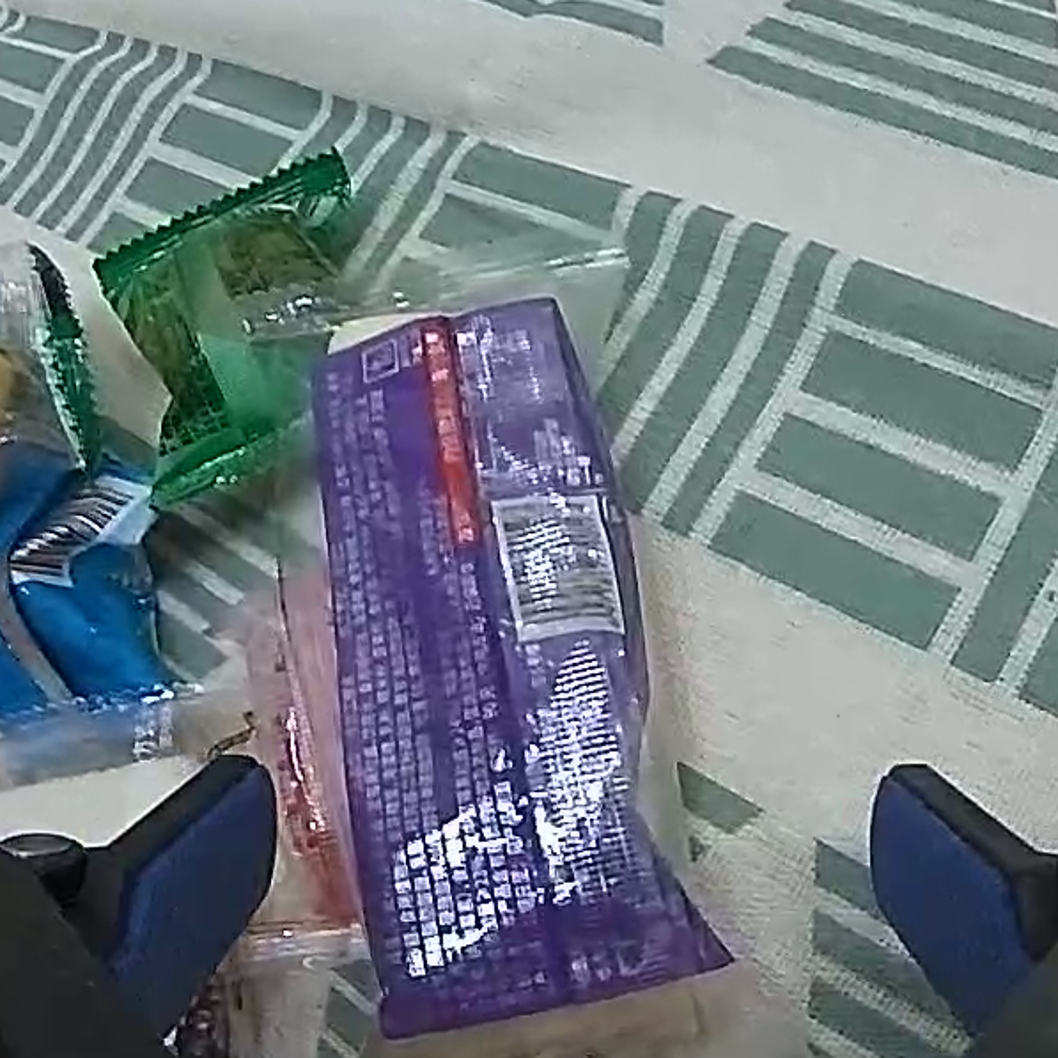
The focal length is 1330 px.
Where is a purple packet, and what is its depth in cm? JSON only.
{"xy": [514, 874], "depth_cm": 15.0}
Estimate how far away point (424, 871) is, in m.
0.15
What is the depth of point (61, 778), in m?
0.20
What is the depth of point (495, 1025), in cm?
14.5
